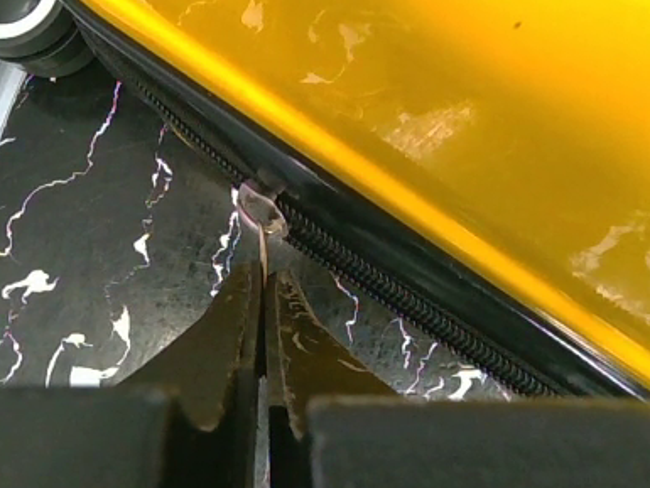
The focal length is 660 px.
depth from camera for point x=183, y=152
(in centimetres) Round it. 28cm, roughly.
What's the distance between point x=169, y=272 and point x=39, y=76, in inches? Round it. approx 4in
